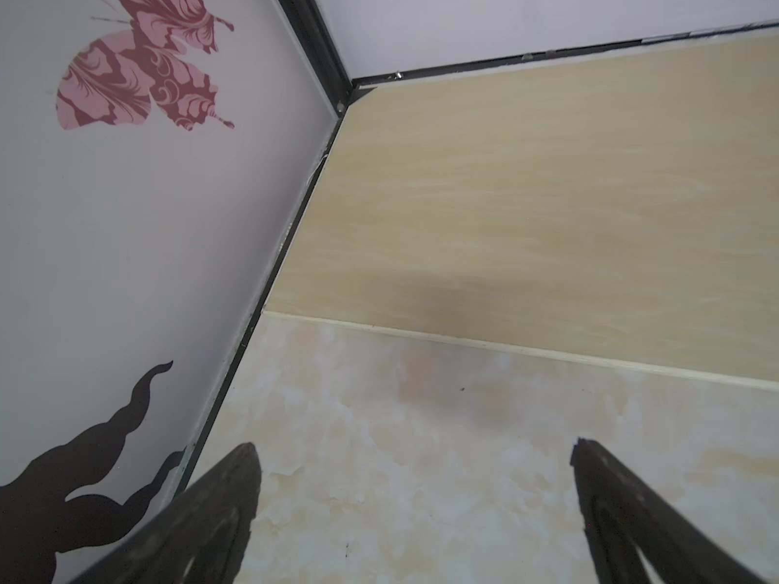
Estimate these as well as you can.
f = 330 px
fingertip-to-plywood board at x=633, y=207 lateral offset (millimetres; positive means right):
+174
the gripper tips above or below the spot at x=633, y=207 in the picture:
below
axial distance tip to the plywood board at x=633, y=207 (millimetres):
190
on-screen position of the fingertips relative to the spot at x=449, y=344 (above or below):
below
